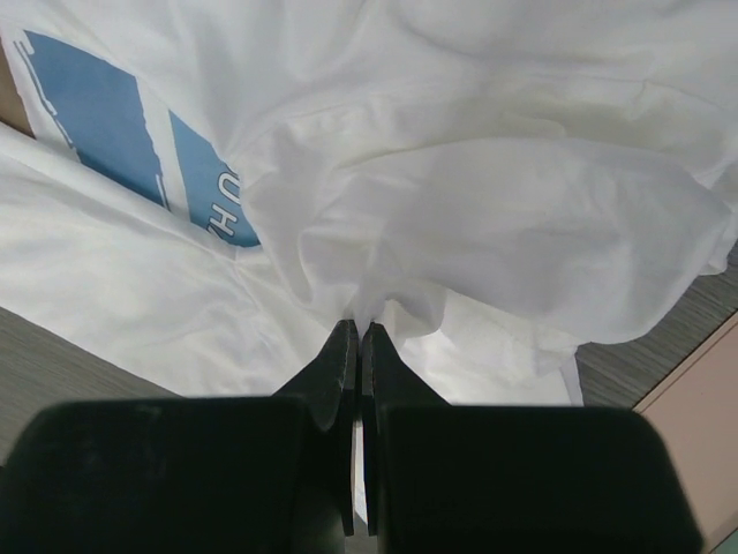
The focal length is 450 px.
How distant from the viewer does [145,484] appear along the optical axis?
31 millimetres

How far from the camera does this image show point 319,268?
17.4 cm

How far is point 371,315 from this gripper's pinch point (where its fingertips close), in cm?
0.6

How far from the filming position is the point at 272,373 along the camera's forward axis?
0.233 metres

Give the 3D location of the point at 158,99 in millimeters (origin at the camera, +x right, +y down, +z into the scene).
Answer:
(-86, -71, 181)

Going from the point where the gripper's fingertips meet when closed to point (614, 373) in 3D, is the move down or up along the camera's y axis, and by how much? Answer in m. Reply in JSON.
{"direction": "down", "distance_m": 0.027}

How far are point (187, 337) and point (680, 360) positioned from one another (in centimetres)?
23.4

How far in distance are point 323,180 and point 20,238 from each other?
0.160 meters

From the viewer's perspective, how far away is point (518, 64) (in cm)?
15.2

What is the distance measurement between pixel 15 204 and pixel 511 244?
221mm

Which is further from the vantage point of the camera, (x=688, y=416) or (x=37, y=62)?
(x=688, y=416)

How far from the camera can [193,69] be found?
169 millimetres

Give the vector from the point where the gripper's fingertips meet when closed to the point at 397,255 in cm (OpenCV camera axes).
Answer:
(1.3, -2.6, 1.8)

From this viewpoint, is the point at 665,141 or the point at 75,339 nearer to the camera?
the point at 665,141

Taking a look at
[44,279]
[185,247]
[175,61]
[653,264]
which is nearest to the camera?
[653,264]

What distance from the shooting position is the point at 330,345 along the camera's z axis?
117 mm

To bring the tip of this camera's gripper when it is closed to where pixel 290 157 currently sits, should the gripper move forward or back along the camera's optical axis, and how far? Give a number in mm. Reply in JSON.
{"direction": "forward", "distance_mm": 26}

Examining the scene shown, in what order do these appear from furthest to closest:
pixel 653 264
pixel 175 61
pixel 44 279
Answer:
pixel 44 279 > pixel 175 61 > pixel 653 264

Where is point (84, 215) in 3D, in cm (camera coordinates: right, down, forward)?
(-12.9, -2.8, 20.2)

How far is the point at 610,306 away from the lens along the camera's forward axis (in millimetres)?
152

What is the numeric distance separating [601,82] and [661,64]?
0.018m

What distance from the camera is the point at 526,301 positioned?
159mm

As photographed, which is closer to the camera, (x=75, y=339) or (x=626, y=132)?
(x=626, y=132)

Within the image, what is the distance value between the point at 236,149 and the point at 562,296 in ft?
0.442

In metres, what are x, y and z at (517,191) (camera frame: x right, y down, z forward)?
(0.052, -0.030, 0.159)

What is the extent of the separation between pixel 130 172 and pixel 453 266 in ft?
0.477

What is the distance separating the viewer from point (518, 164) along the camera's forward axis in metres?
0.156
